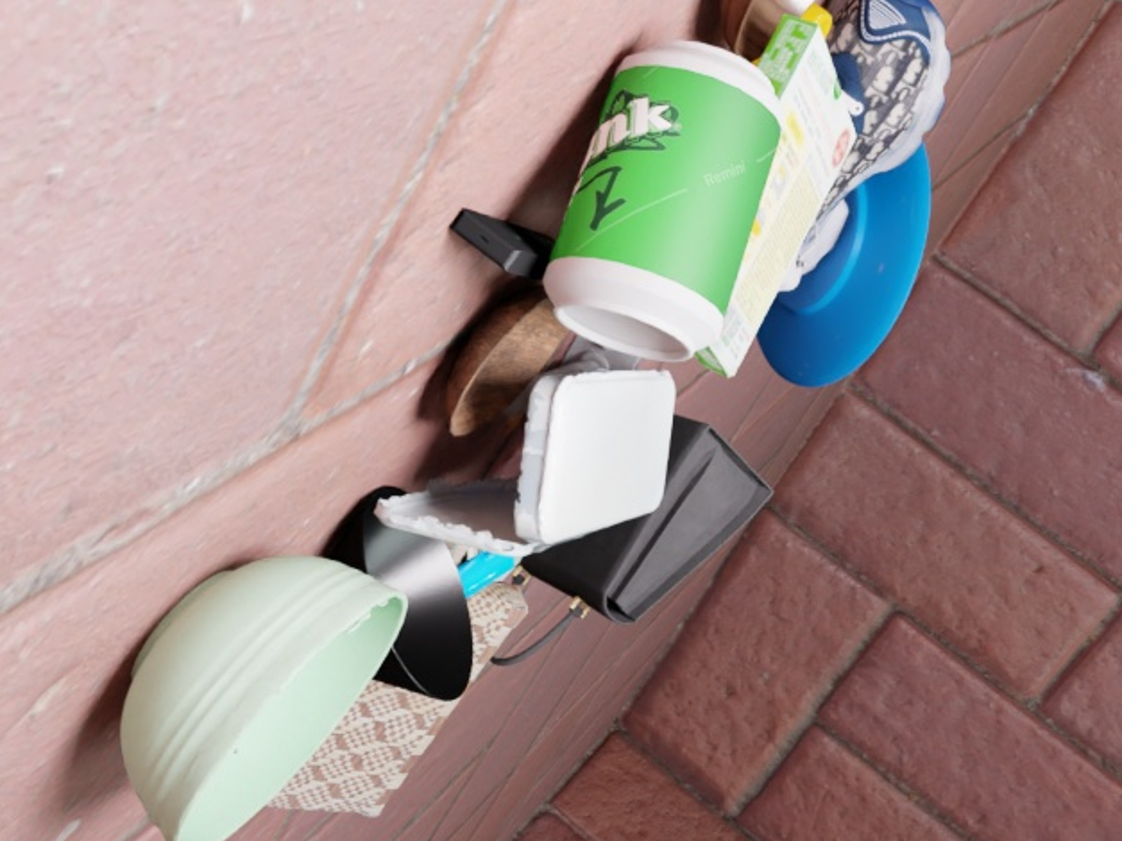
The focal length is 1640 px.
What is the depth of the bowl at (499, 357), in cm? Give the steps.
Endpoints: (550, 304), (446, 419)
Actual span ≈ 8.4 cm
Apparent span = √((550 - 446)² + (419 - 304)²) = 155 px
Depth = focal length × actual span / apparent span = 1640 × 8.4 / 155 = 88.9 cm
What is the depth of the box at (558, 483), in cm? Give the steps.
Endpoints: (377, 518), (674, 415)
Actual span ≈ 18.3 cm
Apparent span = √((674 - 377)² + (518 - 415)²) = 314 px
Depth = focal length × actual span / apparent span = 1640 × 18.3 / 314 = 95.6 cm
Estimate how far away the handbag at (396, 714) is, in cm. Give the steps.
Endpoints: (515, 581), (321, 812)
Actual span ≈ 19.0 cm
Apparent span = √((515 - 321)² + (812 - 581)²) = 302 px
Depth = focal length × actual span / apparent span = 1640 × 19.0 / 302 = 103.2 cm
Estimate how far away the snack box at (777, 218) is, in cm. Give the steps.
Endpoints: (809, 7), (734, 374)
Actual span ≈ 20.7 cm
Apparent span = √((809 - 734)² + (374 - 7)²) = 375 px
Depth = focal length × actual span / apparent span = 1640 × 20.7 / 375 = 90.5 cm
